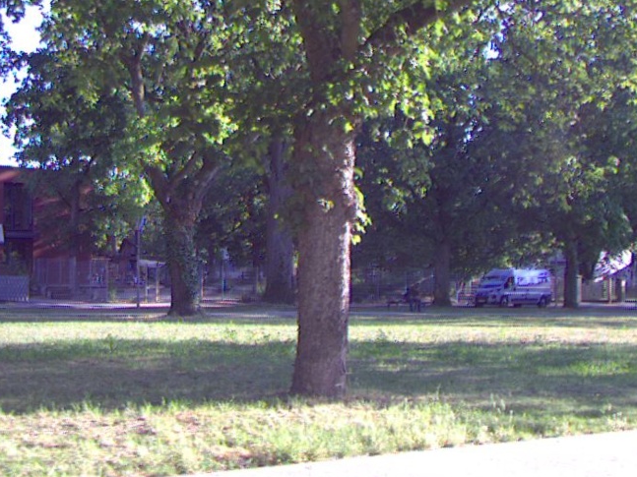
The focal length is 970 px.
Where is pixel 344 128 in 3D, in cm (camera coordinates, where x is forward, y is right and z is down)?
(1040, 23, -110)

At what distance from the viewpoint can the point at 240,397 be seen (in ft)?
30.4

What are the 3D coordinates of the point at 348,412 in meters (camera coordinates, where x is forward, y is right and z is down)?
(8.93, 0.25, 1.51)

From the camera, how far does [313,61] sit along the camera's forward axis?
10.6 m

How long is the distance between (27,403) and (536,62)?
8297 mm

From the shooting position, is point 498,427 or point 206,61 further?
point 206,61

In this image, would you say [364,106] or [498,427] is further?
[364,106]

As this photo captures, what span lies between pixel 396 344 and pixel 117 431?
35.0 feet

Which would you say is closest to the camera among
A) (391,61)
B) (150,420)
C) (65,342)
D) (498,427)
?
(150,420)

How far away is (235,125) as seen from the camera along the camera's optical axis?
1084 centimetres

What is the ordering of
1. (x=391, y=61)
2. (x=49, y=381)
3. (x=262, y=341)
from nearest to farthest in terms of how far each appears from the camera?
(x=49, y=381) < (x=391, y=61) < (x=262, y=341)

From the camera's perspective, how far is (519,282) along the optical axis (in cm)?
6710

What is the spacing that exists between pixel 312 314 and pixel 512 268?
190 feet

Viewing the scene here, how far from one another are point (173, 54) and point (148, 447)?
3212mm

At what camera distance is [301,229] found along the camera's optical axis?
1032 cm

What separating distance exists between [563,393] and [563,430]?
7.28 ft

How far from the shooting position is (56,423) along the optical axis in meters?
7.64

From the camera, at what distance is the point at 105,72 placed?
26.5 ft

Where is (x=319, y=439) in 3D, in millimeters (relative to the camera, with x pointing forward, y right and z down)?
(7818, -2, 1530)

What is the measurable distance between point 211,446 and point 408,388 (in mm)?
4109

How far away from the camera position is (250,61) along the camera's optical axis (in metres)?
9.59

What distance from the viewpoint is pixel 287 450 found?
737 cm
